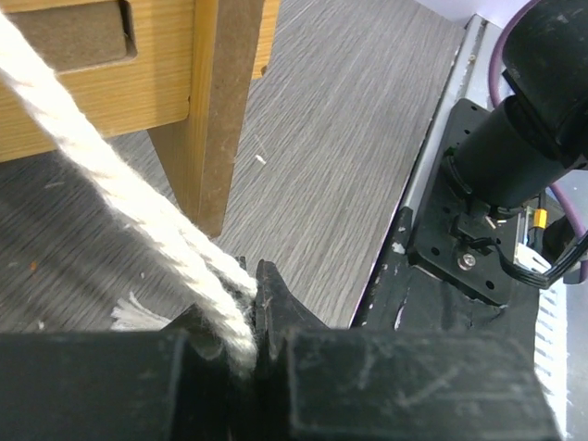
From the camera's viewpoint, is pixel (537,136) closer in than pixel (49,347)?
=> no
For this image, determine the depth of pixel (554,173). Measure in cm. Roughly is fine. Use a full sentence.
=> From the lens, pixel (554,173) is about 27 centimeters away.
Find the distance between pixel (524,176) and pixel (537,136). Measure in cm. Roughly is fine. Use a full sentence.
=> The distance separating pixel (524,176) and pixel (537,136) is roughly 3 centimeters.
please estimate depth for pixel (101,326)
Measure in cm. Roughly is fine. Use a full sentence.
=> In camera coordinates, pixel (101,326) has a depth of 17 centimeters.
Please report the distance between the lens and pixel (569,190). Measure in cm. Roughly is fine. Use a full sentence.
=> Pixel (569,190) appears at a camera distance of 38 centimeters.
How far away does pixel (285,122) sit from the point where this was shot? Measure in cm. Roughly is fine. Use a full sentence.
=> Looking through the camera, pixel (285,122) is about 29 centimeters away.
